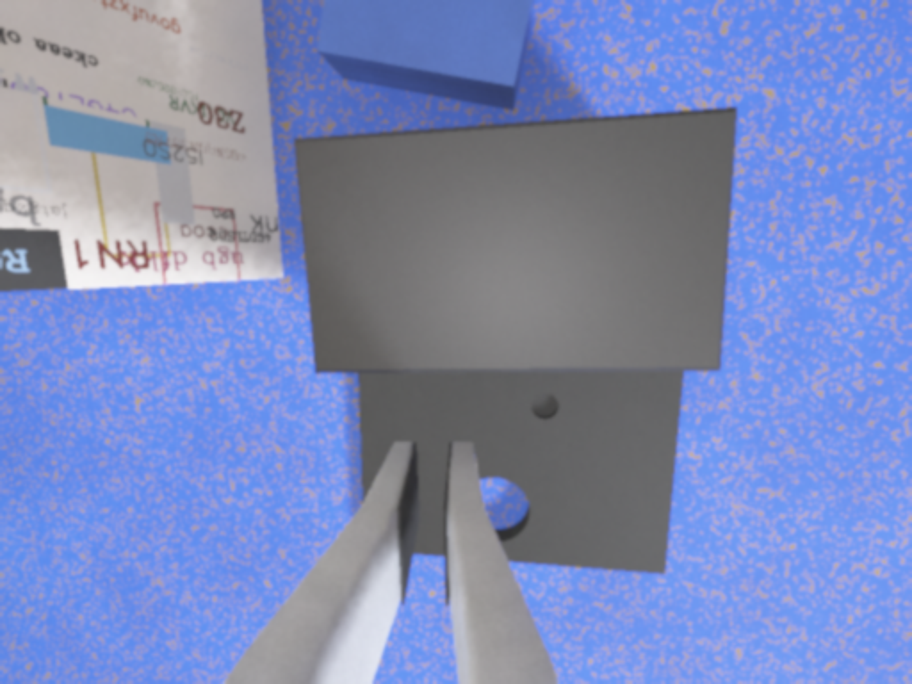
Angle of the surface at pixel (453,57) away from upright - 90 degrees
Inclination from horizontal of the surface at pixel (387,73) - 90 degrees
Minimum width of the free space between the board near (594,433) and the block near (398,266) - 0.4 centimeters
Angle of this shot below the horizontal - 78 degrees
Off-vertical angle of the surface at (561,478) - 90 degrees
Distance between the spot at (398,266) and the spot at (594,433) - 10.1 centimeters
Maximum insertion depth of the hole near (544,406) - 0.3 centimeters
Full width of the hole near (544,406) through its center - 0.9 centimeters
